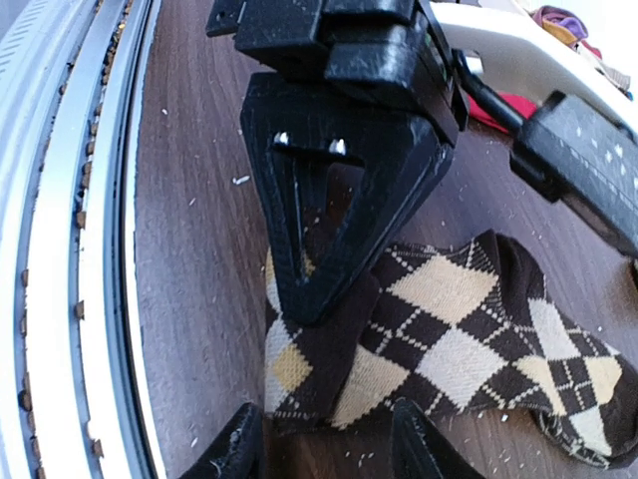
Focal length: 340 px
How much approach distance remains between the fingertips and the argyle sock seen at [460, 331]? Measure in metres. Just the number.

0.049

